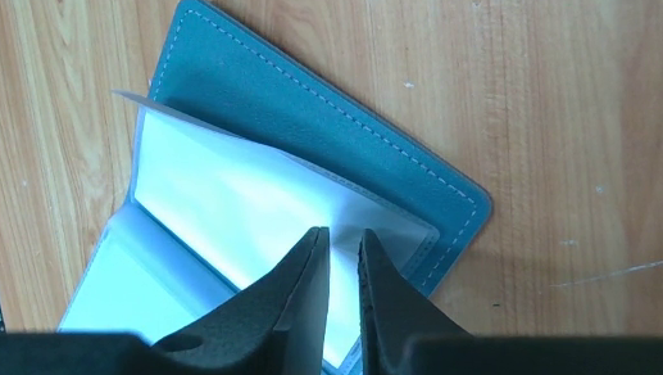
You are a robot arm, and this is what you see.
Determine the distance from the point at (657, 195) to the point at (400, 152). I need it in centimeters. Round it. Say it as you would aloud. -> Six centimetres.
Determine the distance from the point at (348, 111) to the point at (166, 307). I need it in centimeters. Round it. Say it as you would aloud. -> Nine centimetres.
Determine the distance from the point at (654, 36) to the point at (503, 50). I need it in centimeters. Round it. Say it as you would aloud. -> Three centimetres.
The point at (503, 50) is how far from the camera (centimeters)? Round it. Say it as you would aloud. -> Twelve centimetres.
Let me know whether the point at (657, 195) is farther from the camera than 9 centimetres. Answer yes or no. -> Yes.
